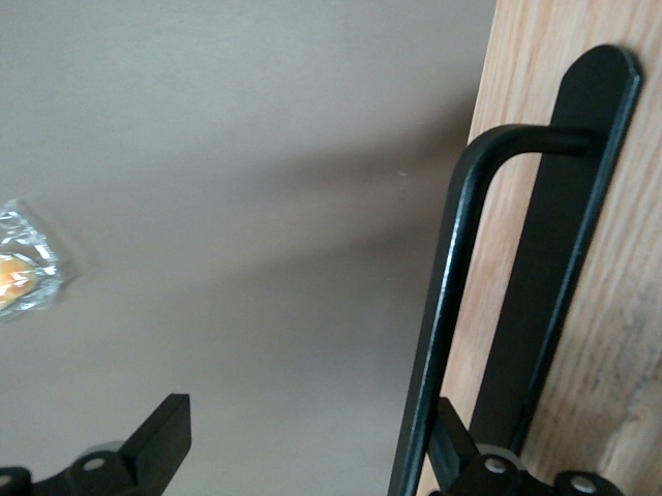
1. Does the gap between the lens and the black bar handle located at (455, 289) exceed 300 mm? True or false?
false
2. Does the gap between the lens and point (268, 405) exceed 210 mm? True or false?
true
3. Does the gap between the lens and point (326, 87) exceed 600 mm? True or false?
false
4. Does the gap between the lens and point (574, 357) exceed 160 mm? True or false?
false
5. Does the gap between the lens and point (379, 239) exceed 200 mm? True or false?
true
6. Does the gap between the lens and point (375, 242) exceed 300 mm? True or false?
true
